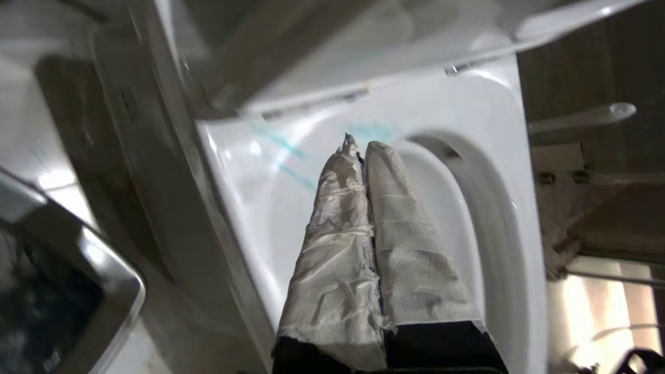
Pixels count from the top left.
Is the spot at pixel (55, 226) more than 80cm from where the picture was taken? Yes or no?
No.
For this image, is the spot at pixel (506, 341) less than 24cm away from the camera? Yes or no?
No.
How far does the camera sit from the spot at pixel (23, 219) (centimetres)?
32.4cm.
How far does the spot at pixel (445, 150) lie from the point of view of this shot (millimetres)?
499mm.
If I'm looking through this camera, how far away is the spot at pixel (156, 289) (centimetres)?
65.2cm.
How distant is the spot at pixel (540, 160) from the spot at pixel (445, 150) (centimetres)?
42.4cm.
